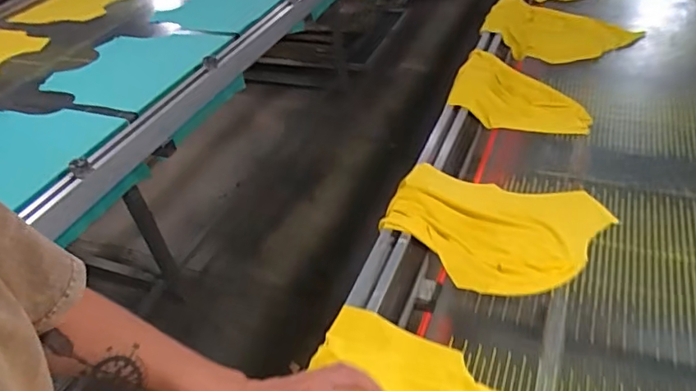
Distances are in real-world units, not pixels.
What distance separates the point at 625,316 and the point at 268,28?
1488 millimetres

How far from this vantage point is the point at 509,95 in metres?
1.203

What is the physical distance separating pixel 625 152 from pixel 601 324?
0.449m

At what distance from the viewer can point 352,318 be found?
2.448 feet

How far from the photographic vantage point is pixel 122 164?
124.2 cm

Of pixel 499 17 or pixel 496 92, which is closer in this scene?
pixel 496 92

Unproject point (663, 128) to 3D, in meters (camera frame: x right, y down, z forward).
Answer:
(0.666, -0.141, 1.086)

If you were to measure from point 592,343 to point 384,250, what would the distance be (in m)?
0.344

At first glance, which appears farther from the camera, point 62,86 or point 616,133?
point 62,86

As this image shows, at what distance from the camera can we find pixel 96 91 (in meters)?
1.612

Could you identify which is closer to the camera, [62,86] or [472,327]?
[472,327]

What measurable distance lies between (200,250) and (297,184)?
61.3 centimetres

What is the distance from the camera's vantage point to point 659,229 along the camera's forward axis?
0.854 m

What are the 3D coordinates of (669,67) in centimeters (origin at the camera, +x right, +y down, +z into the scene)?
(79.4, -31.6, 127.2)

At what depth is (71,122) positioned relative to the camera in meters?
1.456

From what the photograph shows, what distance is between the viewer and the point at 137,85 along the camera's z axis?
1.633 m

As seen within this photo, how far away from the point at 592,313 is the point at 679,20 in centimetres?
118.3

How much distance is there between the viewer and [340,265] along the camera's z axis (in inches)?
78.16

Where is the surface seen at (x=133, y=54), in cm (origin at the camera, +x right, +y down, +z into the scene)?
(-73.9, -48.5, 177.2)

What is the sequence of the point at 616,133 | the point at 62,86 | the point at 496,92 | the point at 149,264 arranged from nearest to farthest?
the point at 616,133
the point at 496,92
the point at 62,86
the point at 149,264

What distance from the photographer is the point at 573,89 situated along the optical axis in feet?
4.390

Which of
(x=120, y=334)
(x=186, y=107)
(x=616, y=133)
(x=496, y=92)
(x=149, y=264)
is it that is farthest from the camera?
(x=149, y=264)

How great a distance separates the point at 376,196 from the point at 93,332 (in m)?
1.919
